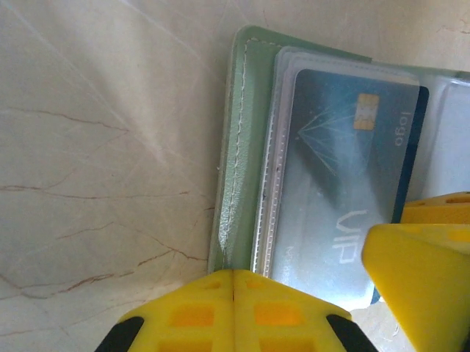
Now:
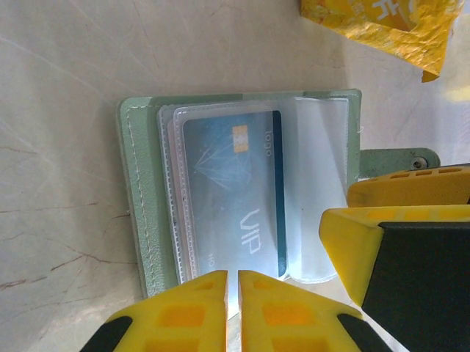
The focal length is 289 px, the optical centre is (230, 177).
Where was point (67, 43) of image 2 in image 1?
out of view
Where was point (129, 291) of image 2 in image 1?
hidden
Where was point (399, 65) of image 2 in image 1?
out of view
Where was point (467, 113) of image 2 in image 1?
out of view
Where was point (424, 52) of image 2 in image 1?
out of view
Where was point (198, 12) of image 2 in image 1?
out of view
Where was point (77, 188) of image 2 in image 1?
[169, 174]
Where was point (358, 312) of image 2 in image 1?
on the gripper
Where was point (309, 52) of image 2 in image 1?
[438, 12]
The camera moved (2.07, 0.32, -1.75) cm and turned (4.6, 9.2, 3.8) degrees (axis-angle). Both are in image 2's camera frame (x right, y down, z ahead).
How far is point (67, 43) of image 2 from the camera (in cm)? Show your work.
In image 1: out of view, so can't triangulate
Estimated depth ≈ 8.7 cm
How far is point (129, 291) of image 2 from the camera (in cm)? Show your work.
In image 1: hidden, so can't triangulate
Estimated depth ≈ 10.8 cm
